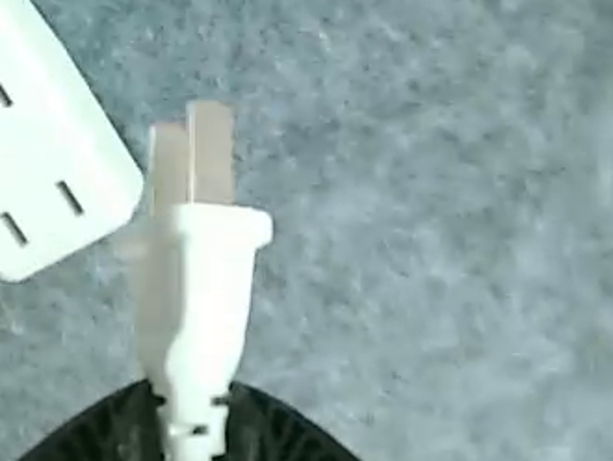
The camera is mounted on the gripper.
Going by depth from the camera, is the white two-prong plug at pixel <199, 283> the nearer one relative to the spot at pixel <10, 147>?

yes

Is the spot at pixel <90, 272> less than 8 cm away from where the picture was taken?

no

Need depth of the spot at pixel <368, 413> from the camera. (in centimeters)

approx. 19.5 cm

What's the depth to the spot at pixel <573, 264>? (in centimeters)

approx. 18.8 cm

Is the spot at pixel <357, 140> at less than 44 cm from the camera?

yes

Can you tell how far the spot at pixel <476, 106> is from the camera? (in centimeters)

approx. 17.7 cm

